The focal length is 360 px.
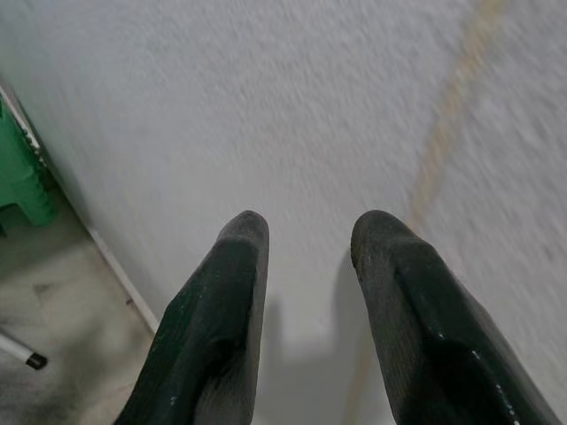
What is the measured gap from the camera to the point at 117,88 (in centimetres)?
24.7

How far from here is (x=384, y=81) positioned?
3.57 inches

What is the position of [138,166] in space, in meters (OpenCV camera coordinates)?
(-0.116, -0.037, 0.297)

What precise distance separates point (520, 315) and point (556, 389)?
23mm

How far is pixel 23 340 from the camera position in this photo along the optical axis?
0.857m

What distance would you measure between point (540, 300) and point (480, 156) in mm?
37

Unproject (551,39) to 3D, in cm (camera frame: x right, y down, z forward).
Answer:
(4.8, -3.0, 6.2)

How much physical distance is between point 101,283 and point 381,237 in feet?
3.356

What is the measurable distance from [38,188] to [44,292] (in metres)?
0.366

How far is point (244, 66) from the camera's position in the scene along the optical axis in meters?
0.131

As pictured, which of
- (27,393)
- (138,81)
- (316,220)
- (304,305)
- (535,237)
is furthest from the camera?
(27,393)

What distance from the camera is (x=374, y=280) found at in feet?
0.307

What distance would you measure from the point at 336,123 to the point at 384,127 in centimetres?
1.7

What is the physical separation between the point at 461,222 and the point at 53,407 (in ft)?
3.171

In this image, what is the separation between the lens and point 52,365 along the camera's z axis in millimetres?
826

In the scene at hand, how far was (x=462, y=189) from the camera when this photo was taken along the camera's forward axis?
8.6cm

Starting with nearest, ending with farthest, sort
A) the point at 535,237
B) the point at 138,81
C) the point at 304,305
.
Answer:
1. the point at 535,237
2. the point at 304,305
3. the point at 138,81

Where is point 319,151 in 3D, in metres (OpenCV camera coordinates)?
(0.014, -0.020, 0.121)

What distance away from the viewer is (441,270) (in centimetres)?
7.9

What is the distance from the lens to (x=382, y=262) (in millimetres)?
87

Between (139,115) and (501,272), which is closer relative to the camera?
(501,272)

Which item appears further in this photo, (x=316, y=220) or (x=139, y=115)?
(x=139, y=115)

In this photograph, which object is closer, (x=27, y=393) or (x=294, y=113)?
(x=294, y=113)
